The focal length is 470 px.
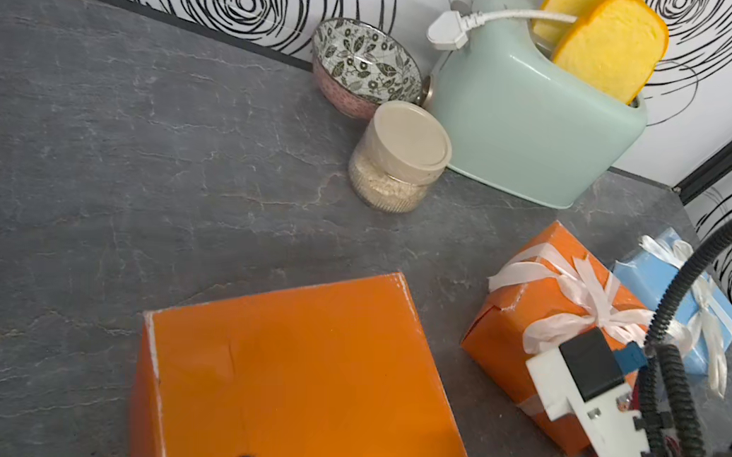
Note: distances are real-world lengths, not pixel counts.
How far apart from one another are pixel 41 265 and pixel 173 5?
0.969 ft

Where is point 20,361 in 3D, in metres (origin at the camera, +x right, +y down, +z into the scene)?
(-0.184, 0.068, 0.324)

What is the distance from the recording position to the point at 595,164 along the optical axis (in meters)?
0.493

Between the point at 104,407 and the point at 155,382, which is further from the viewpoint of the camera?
the point at 104,407

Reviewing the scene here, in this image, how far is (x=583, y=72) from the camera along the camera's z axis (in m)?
0.440

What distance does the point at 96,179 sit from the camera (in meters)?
0.395

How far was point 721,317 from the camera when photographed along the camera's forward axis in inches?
18.20

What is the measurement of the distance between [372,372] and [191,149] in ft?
0.851

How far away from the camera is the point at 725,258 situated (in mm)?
697

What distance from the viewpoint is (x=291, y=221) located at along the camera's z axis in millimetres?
432

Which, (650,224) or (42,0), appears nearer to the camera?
(42,0)

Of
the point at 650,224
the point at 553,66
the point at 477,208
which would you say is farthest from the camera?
the point at 650,224

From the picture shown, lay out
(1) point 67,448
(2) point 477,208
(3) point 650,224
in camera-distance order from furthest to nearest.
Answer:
(3) point 650,224 > (2) point 477,208 > (1) point 67,448

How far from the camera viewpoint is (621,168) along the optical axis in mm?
737

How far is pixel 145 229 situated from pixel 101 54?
165 mm

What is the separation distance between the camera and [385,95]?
536 millimetres

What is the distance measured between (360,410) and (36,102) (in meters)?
0.329

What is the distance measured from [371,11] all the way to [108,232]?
0.335 metres

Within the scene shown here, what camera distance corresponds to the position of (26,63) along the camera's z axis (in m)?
0.426

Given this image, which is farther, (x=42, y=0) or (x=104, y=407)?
(x=42, y=0)

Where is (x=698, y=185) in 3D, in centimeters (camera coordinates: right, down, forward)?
(59.7, -7.1, 73.6)

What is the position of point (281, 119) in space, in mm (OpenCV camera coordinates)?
(-75, -100, 489)

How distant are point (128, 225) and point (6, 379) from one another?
10.7 cm
